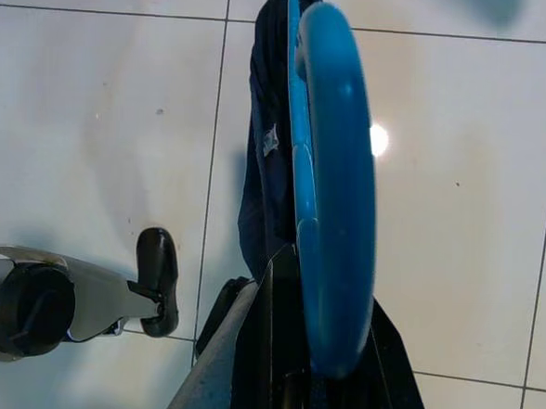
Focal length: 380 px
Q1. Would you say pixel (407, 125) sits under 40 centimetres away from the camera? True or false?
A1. False

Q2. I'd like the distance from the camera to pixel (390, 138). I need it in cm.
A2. 62.6 centimetres

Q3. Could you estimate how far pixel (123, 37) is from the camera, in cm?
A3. 66.3 centimetres

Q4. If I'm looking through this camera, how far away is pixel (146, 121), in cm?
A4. 66.0 centimetres

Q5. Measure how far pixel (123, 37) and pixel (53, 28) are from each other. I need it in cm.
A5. 13.3 centimetres

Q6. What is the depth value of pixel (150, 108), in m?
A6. 0.660 metres

